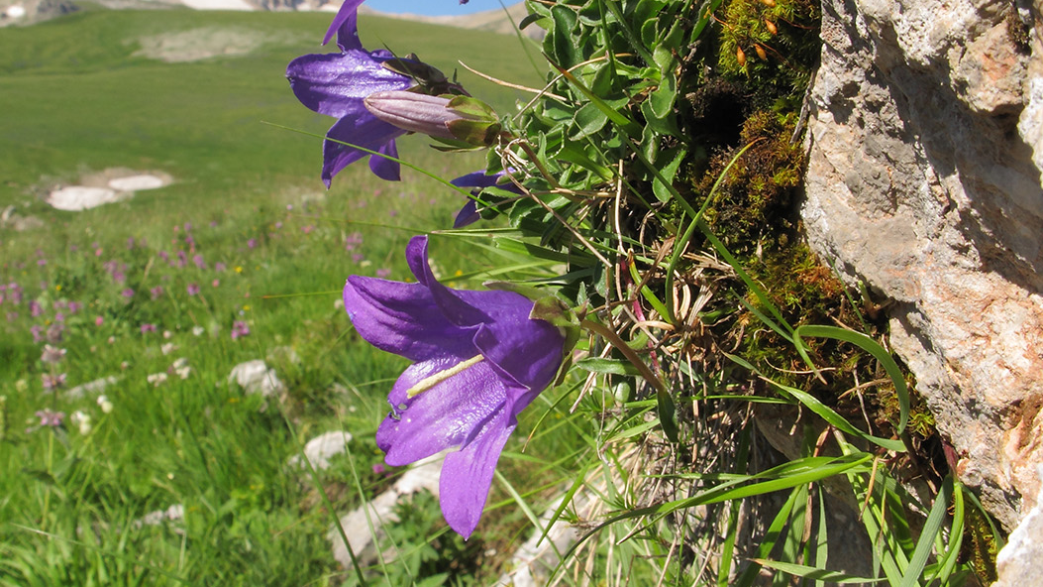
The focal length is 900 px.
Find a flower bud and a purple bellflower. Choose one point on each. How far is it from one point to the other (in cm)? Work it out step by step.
Flower bud: at (437, 115), depth ≈ 16.0 cm
Purple bellflower: at (454, 373), depth ≈ 14.6 cm
Difference in the image plane ≈ 4.3 cm
Depth difference = 16.0 - 14.6 = 1.4 cm
Distance = √(difference in the image plane² + depth difference²) = √(4.3² + 1.4²) = 4.5 cm
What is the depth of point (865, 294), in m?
0.14
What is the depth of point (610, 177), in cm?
16.1
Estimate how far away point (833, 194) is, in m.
0.14
